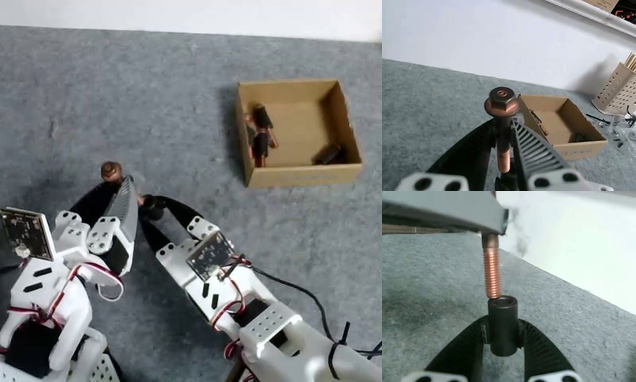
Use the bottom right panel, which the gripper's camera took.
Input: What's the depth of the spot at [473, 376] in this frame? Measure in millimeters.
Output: about 78 millimeters
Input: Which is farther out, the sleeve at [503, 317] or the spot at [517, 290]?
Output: the spot at [517, 290]
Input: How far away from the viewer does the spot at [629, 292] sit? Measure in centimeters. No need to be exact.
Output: about 41 centimeters
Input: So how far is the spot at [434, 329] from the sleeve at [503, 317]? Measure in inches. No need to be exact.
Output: about 7 inches
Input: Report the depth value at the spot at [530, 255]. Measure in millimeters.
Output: about 558 millimeters
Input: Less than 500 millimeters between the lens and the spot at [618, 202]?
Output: yes
